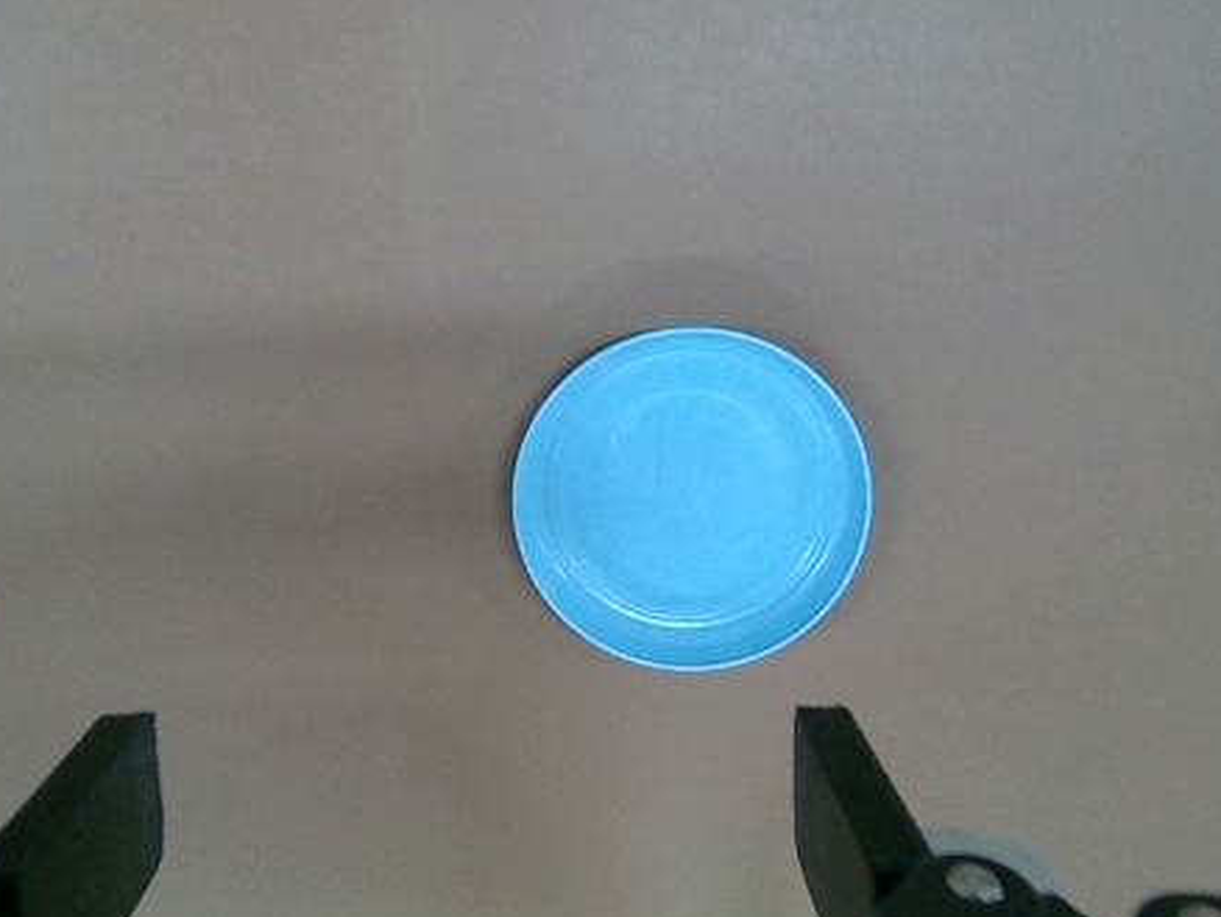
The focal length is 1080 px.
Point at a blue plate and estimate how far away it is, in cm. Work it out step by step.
Position in the image: (692, 500)
Endpoints: (514, 500), (871, 500)
Apparent size = 871 − 514 = 357 px
Actual size ≈ 19.7 cm
Depth = focal length × actual size / apparent size = 1080 × 19.7 / 357 = 59.6 cm
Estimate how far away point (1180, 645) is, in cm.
61.8
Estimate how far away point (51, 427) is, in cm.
62.8
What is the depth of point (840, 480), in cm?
60.1
